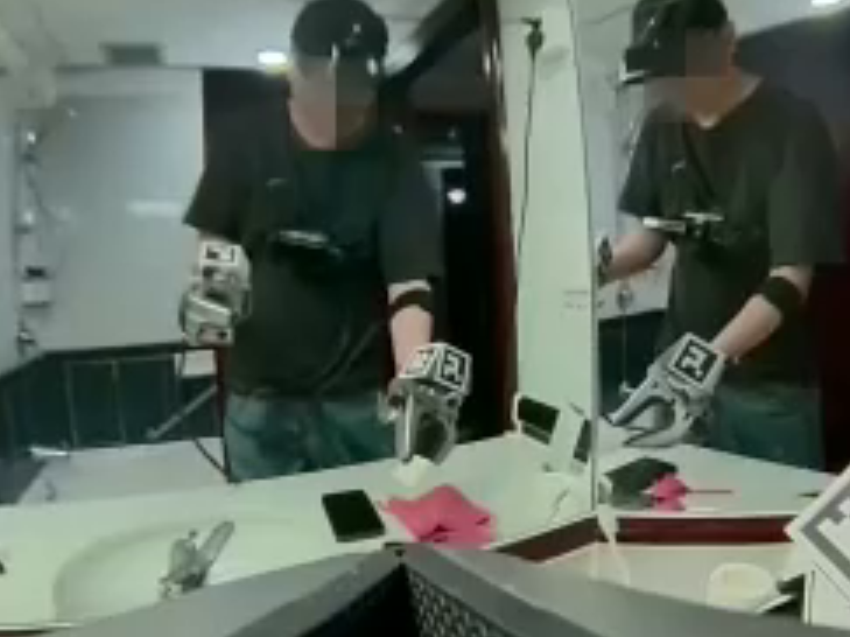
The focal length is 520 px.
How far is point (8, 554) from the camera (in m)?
0.666
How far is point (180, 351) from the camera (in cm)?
233.5
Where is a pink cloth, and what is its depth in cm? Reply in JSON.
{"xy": [442, 516], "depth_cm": 81.2}
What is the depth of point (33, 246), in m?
1.982
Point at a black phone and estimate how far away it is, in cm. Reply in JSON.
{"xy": [355, 516], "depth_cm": 83.0}
